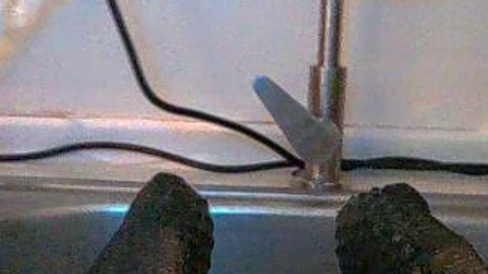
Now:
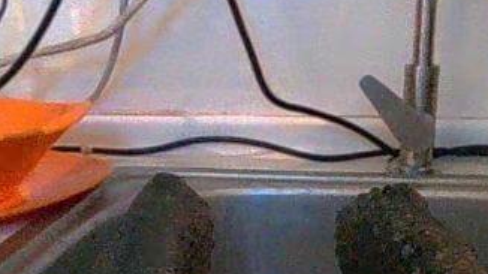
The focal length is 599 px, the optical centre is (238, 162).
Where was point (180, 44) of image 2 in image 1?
[59, 36]
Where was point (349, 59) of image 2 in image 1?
[251, 58]
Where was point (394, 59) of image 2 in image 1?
[300, 59]
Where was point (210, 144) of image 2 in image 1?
[96, 151]
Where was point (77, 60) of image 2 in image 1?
out of view
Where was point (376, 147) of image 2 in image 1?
[281, 158]
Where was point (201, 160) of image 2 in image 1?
[80, 170]
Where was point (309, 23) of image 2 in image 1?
[205, 16]
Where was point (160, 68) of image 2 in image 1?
[38, 63]
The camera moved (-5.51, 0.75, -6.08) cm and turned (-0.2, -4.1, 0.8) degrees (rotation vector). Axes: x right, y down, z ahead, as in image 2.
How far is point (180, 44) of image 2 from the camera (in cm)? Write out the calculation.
In image 1: (59, 36)
Lens distortion: small
Corrected for the turn = (59, 36) rotated by (0.2, 4.1, -0.8) degrees = (103, 38)
Parallax in x = 103 - 180 = -77 px
Pixels from centre = 103 - 238 = -135 px
Depth = (focal length * move right - pixels from centre * move ahead) / parallax = (599 * (-5.51) - (-135) * (-6.08)) / (-77) = (-3300.49 - 820.8) / (-77) = -4121.29 / (-77) = 53.5 cm
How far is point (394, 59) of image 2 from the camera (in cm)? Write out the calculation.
In image 1: (300, 59)
Lens distortion: small
Corrected for the turn = (300, 59) rotated by (0.2, 4.1, -0.8) degrees = (342, 55)
Parallax in x = 342 - 394 = -52 px
Pixels from centre = 342 - 238 = 104 px
Depth = (focal length * move right - pixels from centre * move ahead) / parallax = (599 * (-5.51) - 104 * (-6.08)) / (-52) = (-3300.49 - (-632.32)) / (-52) = -2668.17 / (-52) = 51.3 cm
